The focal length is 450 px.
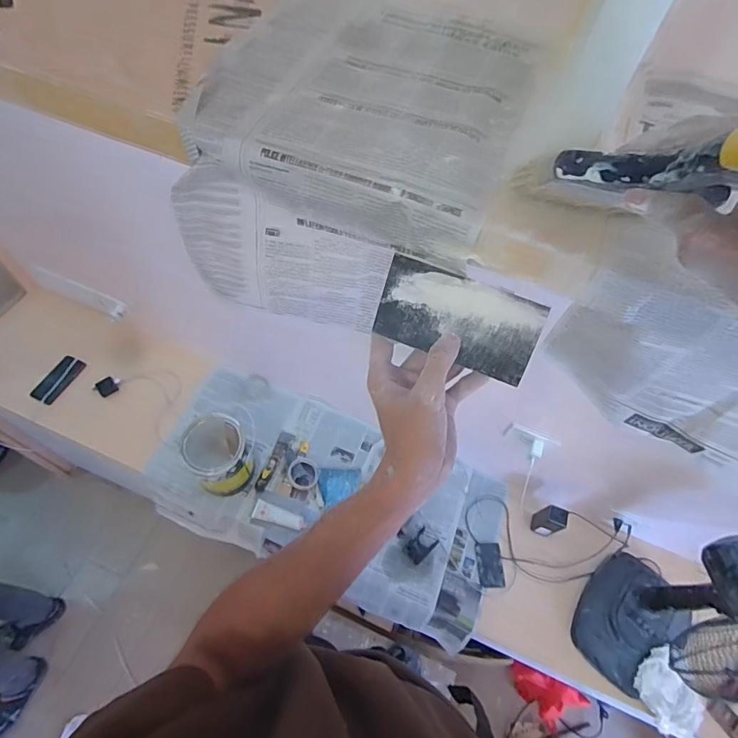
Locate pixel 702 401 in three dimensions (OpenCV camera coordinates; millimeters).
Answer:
(303, 29, 406)

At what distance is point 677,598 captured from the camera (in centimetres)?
108.1

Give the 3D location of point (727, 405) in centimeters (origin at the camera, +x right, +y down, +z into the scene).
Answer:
(31.7, 3.2, 39.5)

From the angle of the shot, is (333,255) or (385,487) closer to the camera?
(385,487)

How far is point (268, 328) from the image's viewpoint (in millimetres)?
1468

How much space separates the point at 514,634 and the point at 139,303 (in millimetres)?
1506

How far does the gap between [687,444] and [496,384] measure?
2.059 feet

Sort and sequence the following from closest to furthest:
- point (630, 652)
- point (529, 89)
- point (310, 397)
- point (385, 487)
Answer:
point (385, 487) → point (529, 89) → point (630, 652) → point (310, 397)

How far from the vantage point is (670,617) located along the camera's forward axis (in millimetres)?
1162

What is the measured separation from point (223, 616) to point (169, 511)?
1.083m

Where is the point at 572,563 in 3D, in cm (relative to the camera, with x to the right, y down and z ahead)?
(57.2, 54.8, 125.7)

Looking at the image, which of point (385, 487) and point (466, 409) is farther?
point (466, 409)

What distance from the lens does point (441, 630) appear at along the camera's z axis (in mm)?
1222

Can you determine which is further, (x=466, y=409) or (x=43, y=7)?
(x=466, y=409)

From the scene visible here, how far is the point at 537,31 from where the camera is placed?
475 mm

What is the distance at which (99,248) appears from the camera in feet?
4.632

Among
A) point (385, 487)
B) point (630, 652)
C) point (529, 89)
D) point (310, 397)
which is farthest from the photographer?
point (310, 397)

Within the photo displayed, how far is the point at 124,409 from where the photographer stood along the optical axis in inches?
60.08

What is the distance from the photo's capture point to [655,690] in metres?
1.095

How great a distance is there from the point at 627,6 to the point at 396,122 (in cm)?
18.1

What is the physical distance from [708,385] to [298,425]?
3.880 ft

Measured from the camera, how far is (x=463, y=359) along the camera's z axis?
348mm

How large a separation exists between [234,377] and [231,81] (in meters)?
1.139
